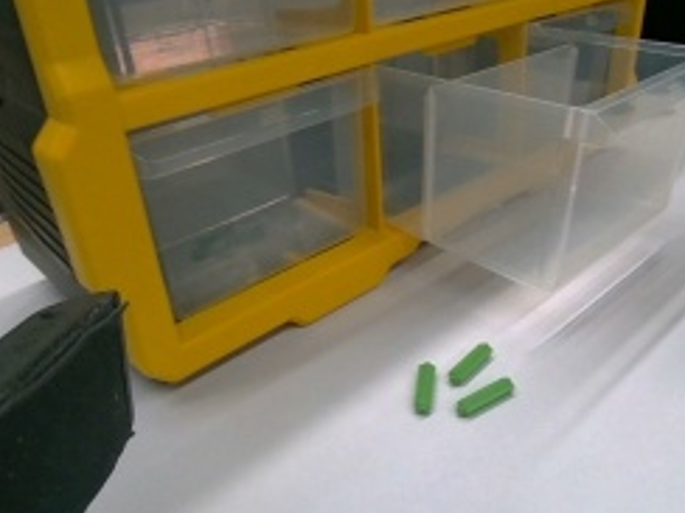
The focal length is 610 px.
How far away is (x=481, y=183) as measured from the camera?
25.5 cm

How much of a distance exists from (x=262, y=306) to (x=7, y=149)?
12.4 centimetres

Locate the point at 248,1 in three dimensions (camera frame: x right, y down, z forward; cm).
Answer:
(-3.5, -9.4, 22.7)

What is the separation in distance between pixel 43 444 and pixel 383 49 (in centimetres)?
23.7

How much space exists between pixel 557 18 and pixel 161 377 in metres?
0.29

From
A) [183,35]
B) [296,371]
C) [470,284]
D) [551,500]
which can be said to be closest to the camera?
[551,500]

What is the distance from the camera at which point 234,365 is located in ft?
0.86

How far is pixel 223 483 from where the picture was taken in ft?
0.68

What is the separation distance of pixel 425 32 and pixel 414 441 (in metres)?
0.18

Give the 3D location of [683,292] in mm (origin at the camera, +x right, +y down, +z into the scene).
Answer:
(161, 17, 286)

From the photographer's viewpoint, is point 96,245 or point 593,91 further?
point 593,91

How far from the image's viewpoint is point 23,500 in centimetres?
6.6

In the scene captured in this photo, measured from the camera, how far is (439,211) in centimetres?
27.9

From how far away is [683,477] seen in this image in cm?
19.5

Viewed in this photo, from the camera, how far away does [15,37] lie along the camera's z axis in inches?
7.60

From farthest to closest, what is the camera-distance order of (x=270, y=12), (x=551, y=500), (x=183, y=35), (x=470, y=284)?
(x=470, y=284)
(x=270, y=12)
(x=183, y=35)
(x=551, y=500)

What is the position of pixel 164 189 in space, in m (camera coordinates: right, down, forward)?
(-0.066, -0.025, 0.228)

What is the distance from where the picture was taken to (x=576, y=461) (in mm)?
204

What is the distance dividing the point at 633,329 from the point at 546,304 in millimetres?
39

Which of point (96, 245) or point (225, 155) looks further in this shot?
point (225, 155)

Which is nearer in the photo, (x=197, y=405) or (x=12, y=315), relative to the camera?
(x=197, y=405)

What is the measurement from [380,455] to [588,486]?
69 millimetres

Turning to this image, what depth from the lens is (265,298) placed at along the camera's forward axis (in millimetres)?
263
